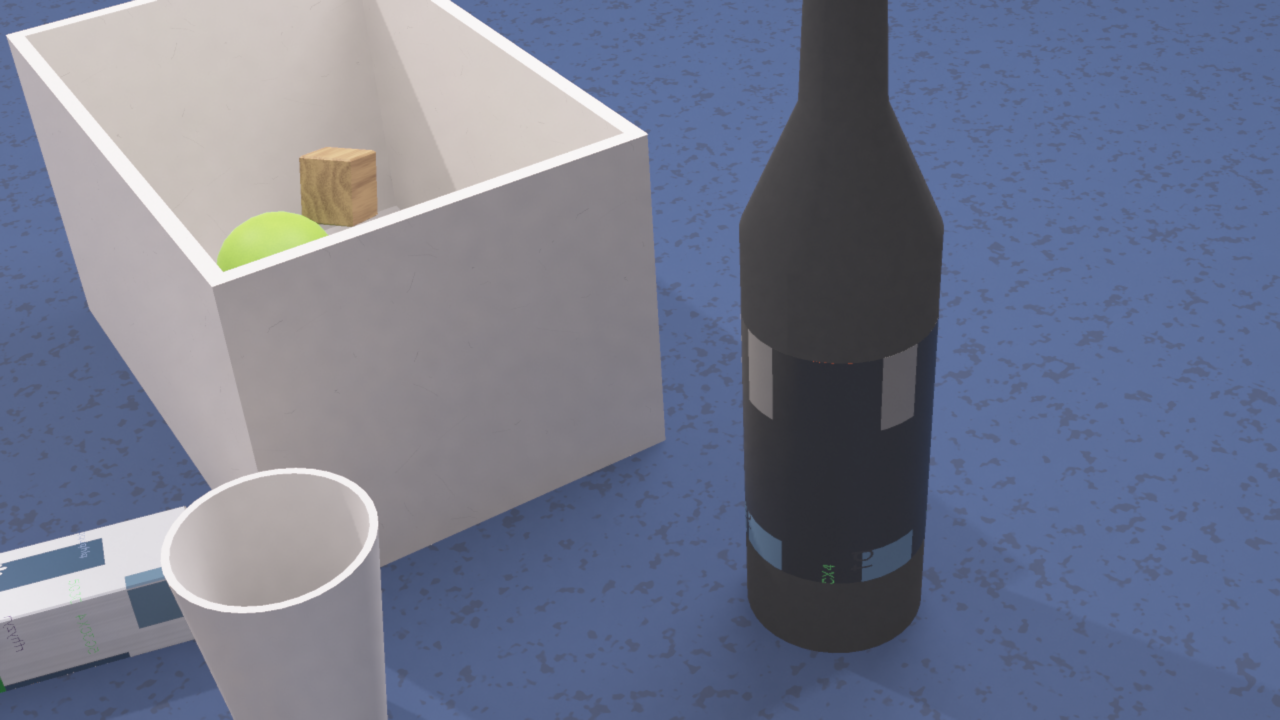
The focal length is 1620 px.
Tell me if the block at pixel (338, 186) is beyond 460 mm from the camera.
yep
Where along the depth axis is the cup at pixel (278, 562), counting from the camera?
647 mm
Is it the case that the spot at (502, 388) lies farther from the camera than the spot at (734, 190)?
nope
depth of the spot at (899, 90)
1102 mm
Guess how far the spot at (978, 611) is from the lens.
695 mm
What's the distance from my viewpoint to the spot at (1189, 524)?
733 mm
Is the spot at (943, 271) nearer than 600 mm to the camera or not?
nope
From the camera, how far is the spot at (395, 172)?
984 mm
